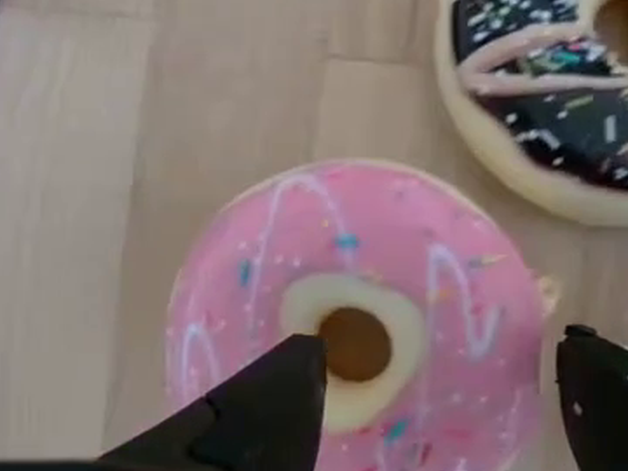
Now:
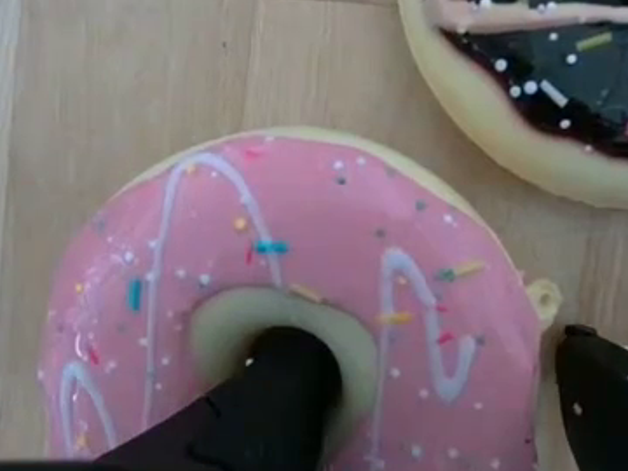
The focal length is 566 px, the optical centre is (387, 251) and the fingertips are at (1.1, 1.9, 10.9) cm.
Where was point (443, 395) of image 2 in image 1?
[476, 353]
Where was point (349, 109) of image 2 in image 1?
[395, 147]
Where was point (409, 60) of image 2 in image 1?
[443, 111]
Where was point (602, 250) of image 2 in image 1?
[594, 259]
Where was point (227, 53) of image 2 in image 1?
[302, 103]
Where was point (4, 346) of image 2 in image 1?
[126, 320]
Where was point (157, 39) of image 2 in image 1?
[249, 92]
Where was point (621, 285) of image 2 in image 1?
[611, 287]
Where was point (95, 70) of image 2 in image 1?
[201, 115]
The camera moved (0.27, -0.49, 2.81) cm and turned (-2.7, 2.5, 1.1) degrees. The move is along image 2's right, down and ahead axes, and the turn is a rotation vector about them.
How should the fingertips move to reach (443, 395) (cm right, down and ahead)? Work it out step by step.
Same point in image 1: (476, 353)
Lens distortion: small
Corrected for the turn = (476, 353) rotated by (2.7, -2.5, -1.1) degrees = (452, 324)
Disparity in y = 324 - 395 = -71 px
Pixels from centre = 324 - 251 = 73 px
Depth = (focal length · move down - pixels from centre · move ahead) / disparity = (566 · (-0.49) - 73 · 2.81) / (-71) = (-277.34 - 205.13) / (-71) = -482.47 / (-71) = 6.8 cm
Right of the camera = (x - centre x) · depth / focal length = (443 - 387) · 6.8 / 566 = 0.7 cm
Down from the camera = (y - centre y) · depth / focal length = (395 - 251) · 6.8 / 566 = 1.7 cm
From the fingertips = (right, down, depth) - fingertips = (0.7, 1.7, 6.8) - (1.1, 1.9, 10.9) = (-0.4, -0.2, -4.1) cm
Between the fingers? maybe
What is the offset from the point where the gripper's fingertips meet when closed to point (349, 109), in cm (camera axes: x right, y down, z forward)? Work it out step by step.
Same point in image 1: (395, 147)
Lens distortion: small
Corrected for the turn = (395, 147) rotated by (2.7, -2.5, -1.1) degrees = (368, 119)
Disparity in x = 368 - 349 = 19 px
Pixels from centre = 368 - 387 = -19 px
Depth = (focal length · move right - pixels from centre · move ahead) / disparity = (566 · 0.27 - (-19) · 2.81) / 19 = (152.82 - (-53.39)) / 19 = 206.21 / 19 = 10.9 cm
Right of the camera = (x - centre x) · depth / focal length = (349 - 387) · 10.9 / 566 = -0.7 cm
Down from the camera = (y - centre y) · depth / focal length = (109 - 251) · 10.9 / 566 = -2.7 cm
From the fingertips = (right, down, depth) - fingertips = (-0.7, -2.7, 10.9) - (1.1, 1.9, 10.9) = (-1.8, -4.6, 0.0) cm
Between the fingers? no
